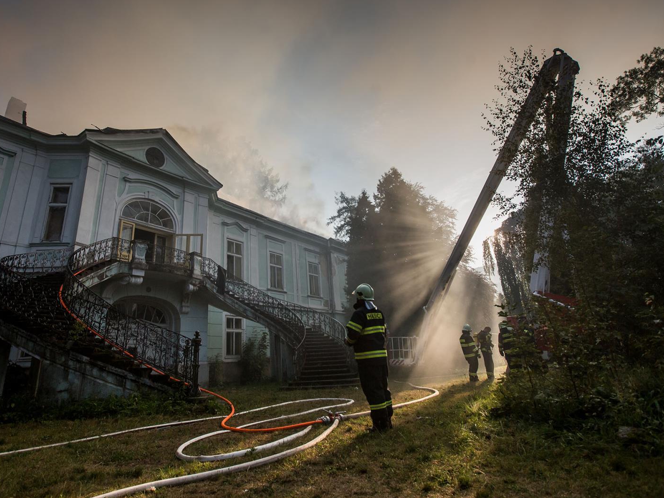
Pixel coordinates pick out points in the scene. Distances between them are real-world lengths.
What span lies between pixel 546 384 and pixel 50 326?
9.17 m

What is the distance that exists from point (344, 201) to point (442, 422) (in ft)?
70.5

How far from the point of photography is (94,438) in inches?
191

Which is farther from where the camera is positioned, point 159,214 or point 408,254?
point 408,254

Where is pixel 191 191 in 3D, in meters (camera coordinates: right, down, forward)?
(-6.28, -2.58, 15.90)

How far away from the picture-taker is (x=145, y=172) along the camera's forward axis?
14.5 m

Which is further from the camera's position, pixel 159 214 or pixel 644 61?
pixel 159 214

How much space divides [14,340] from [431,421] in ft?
26.5

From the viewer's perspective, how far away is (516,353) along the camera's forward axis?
5.30 meters

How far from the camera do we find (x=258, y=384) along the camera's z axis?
46.5 feet

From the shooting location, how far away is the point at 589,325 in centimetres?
467

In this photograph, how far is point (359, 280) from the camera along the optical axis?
2036 cm

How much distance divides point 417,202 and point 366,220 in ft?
10.6

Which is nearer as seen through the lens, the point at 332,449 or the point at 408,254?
the point at 332,449

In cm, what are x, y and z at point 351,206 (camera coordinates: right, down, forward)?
(137, -292, 2478)

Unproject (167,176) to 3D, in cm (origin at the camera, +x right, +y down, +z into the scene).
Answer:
(-698, -308, 1503)

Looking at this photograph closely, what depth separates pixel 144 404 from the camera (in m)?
6.74

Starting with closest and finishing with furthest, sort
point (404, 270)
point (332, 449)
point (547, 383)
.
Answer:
point (332, 449)
point (547, 383)
point (404, 270)

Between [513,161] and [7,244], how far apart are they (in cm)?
1628

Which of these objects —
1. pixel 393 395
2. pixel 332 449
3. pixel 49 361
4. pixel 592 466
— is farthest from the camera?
pixel 393 395

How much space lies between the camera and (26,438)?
5072mm

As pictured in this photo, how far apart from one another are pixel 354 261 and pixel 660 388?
17.2 m

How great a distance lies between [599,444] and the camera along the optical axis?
3.23 m
